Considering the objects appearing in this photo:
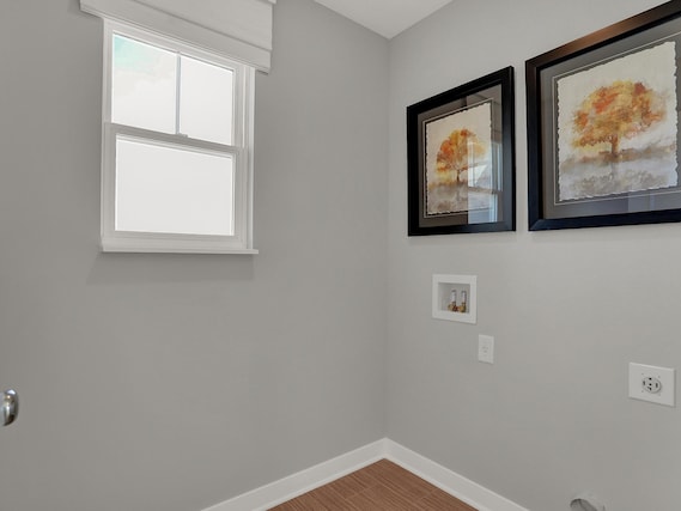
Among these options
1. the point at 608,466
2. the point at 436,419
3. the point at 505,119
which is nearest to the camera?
the point at 608,466

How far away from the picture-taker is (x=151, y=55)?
1702 mm

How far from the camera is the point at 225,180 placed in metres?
1.90

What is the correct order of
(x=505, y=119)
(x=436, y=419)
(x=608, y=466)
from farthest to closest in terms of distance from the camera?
(x=436, y=419) > (x=505, y=119) > (x=608, y=466)

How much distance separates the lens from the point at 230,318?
1.85 m

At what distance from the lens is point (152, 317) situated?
165 centimetres

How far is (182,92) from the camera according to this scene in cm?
179

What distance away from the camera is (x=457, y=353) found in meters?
2.07

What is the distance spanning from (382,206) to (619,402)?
58.5 inches

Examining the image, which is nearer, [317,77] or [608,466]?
[608,466]

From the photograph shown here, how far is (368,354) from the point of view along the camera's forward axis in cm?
237

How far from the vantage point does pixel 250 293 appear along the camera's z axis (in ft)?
6.27

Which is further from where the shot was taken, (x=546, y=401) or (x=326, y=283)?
(x=326, y=283)

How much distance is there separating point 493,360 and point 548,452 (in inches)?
16.7

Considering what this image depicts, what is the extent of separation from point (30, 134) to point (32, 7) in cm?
44

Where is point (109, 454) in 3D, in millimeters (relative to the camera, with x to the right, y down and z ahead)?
(-882, 759, 1559)

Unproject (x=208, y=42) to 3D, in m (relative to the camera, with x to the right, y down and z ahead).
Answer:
(-0.57, -0.92, 1.76)

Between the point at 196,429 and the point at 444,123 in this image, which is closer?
the point at 196,429

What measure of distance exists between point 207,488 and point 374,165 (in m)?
1.84

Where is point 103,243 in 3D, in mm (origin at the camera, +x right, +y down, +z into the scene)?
(-883, -45, 1521)

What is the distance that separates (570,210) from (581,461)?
3.30 feet

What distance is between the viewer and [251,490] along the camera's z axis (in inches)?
75.7

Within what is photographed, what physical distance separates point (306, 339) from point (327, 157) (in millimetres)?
972
